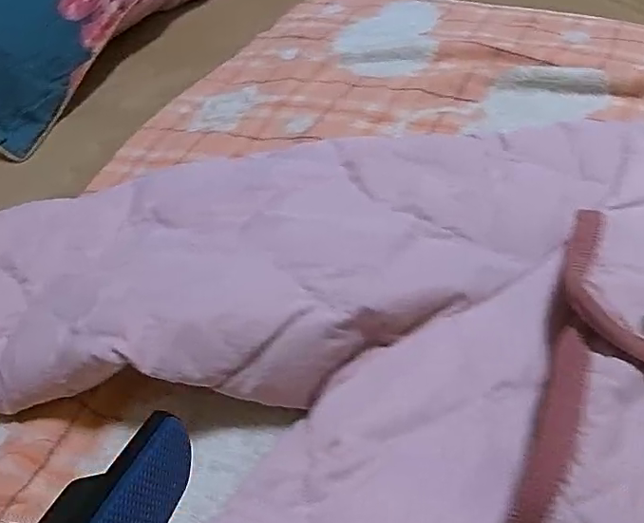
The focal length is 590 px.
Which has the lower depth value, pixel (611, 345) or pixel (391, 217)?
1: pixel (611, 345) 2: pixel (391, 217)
1

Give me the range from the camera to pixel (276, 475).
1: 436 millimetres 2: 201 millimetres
2

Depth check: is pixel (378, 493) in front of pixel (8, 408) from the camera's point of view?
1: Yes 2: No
1

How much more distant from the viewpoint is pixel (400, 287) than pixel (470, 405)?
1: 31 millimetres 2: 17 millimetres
1

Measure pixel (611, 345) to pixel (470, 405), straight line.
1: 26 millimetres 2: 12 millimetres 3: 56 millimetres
3

